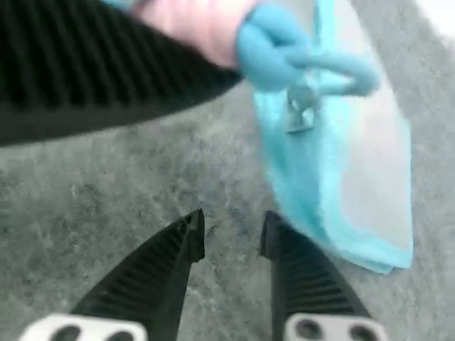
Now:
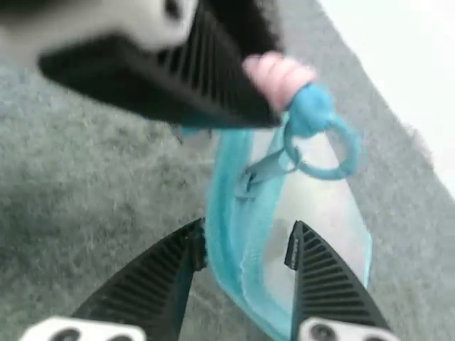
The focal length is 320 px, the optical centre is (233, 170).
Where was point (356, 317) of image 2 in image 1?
on the gripper
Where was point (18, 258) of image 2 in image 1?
out of view
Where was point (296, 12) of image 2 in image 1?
out of view
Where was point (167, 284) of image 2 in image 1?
on the gripper
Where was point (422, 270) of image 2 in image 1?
[449, 216]
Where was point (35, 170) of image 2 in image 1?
out of view
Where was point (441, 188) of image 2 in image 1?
out of view
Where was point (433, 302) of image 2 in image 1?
out of view
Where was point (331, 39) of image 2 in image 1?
out of view
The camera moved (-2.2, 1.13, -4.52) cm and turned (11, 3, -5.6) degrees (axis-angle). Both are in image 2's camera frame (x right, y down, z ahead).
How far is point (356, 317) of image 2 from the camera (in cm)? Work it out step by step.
In image 1: it moves with the camera, so can't triangulate
Depth ~ 8.1 cm
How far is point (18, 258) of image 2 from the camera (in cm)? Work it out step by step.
In image 1: out of view, so can't triangulate
Depth ~ 18.3 cm
